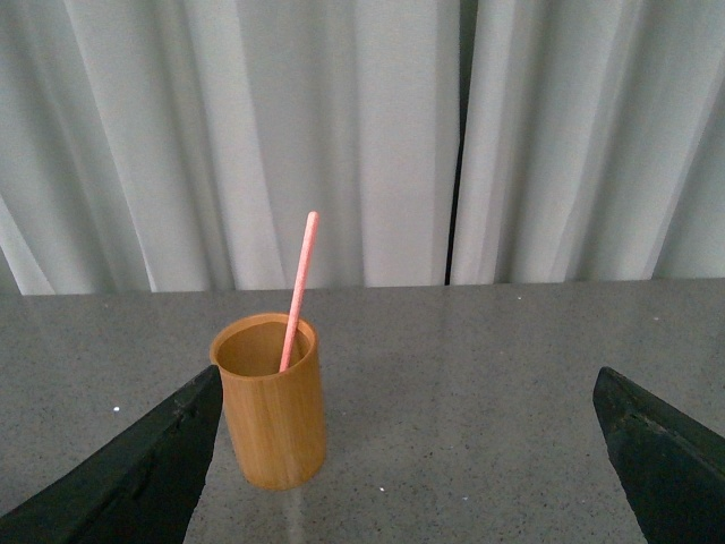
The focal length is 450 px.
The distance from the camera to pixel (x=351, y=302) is 24.6 inches.
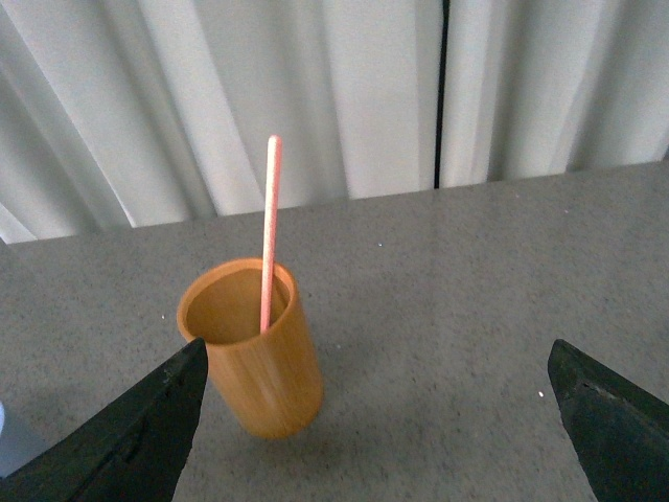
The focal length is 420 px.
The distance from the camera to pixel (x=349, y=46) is 17.4 inches.
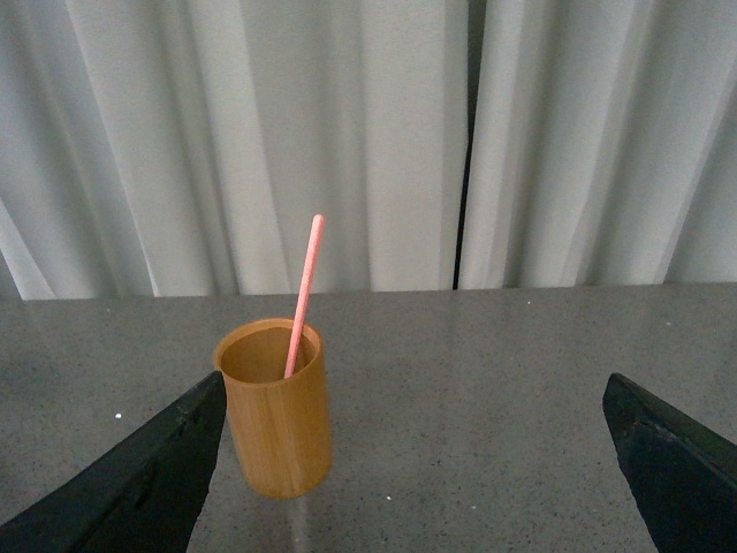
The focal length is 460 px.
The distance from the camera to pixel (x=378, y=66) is 19.9 inches.
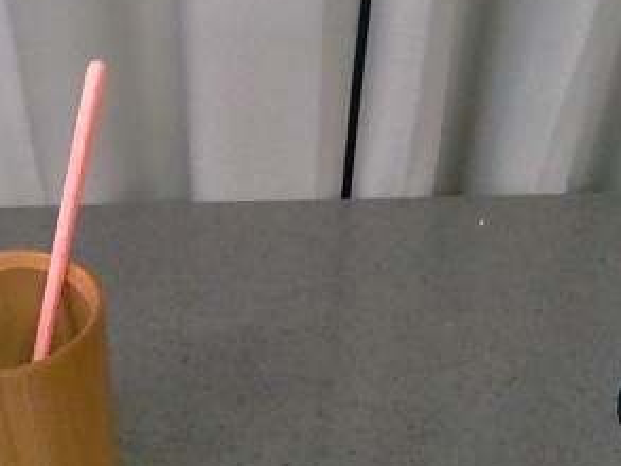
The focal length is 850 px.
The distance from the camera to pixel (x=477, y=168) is 27.9 inches.
